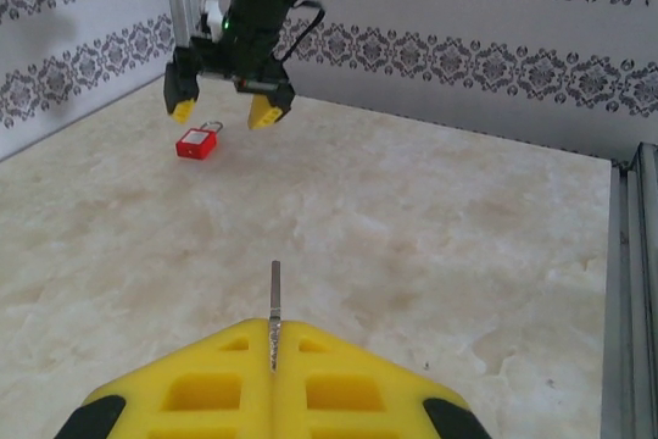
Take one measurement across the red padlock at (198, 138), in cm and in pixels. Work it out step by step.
Actual size: about 4.4 cm
Endpoints: (189, 129), (211, 151)
Size in the image = sqrt((211 - 189)^2 + (151 - 129)^2) = 31 px
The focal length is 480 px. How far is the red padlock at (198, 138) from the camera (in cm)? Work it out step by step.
Depth = focal length * actual size / size in the image = 480 * 4.4 / 31 = 68.1 cm
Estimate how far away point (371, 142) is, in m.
0.65
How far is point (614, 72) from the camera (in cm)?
58.7
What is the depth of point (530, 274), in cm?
43.5
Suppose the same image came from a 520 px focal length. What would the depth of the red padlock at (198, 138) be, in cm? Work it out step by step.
Depth = focal length * actual size / size in the image = 520 * 4.4 / 31 = 73.8 cm
